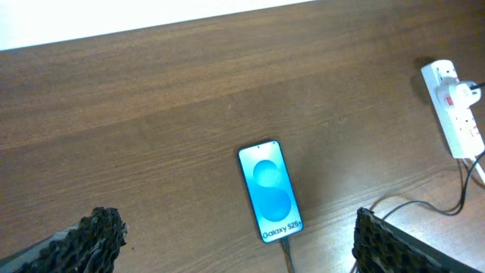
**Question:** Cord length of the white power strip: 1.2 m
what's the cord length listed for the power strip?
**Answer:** The power strip's cord length is listed as 1.2 m.

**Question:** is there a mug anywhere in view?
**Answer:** No, there's no mug in view.

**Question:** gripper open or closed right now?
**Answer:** The gripper is open.

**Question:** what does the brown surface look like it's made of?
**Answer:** Wood or wood laminate.

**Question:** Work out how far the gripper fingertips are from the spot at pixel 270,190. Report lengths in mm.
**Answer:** Distance from the claw tips to the spot at pixel 270,190 is estimated at 324 mm.

